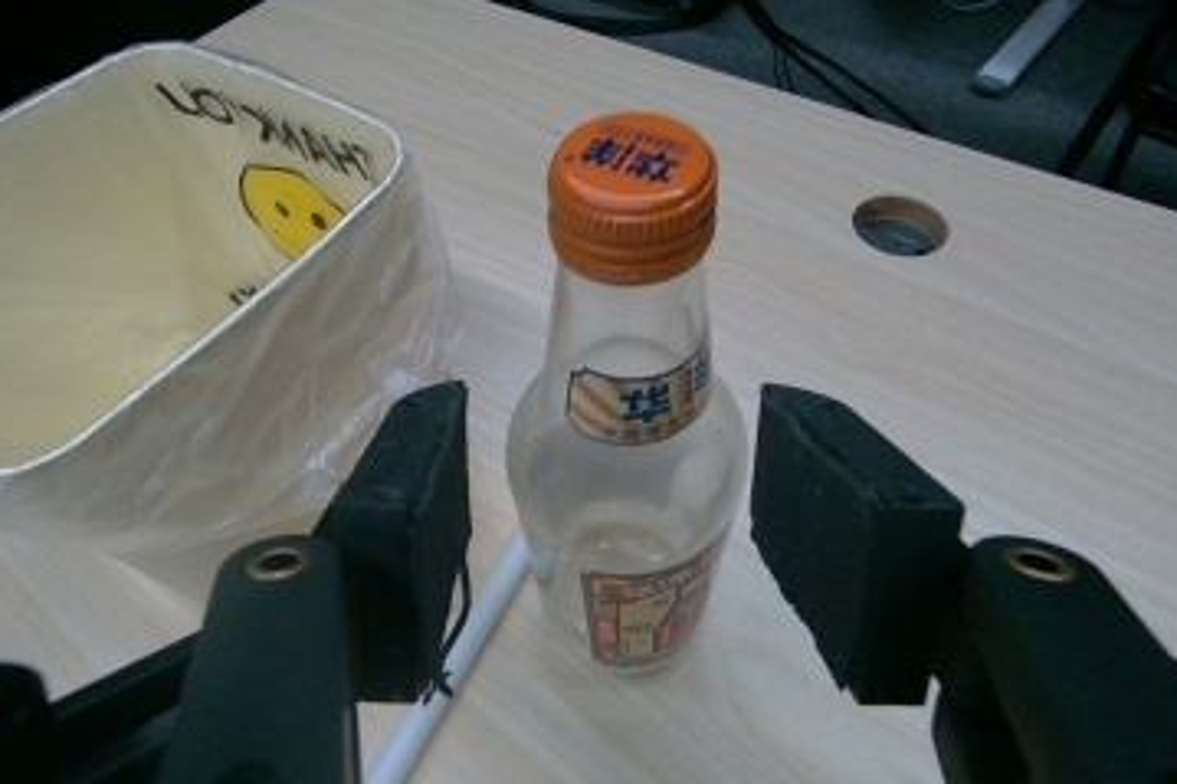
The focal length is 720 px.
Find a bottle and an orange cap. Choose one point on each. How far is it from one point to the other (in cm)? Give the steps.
Bottle: pixel (624, 431), depth ≈ 14.6 cm
Orange cap: pixel (631, 178), depth ≈ 11.0 cm
Offset in the image plane ≈ 4.1 cm
Depth offset = 14.6 - 11.0 = 3.6 cm
Distance = √(offset in the image plane² + depth offset²) = √(4.1² + 3.6²) = 5.5 cm
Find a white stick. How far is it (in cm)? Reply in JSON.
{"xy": [404, 749], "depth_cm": 25.3}
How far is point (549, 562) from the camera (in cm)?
19.5
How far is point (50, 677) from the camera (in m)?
0.283
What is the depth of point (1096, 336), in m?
0.337
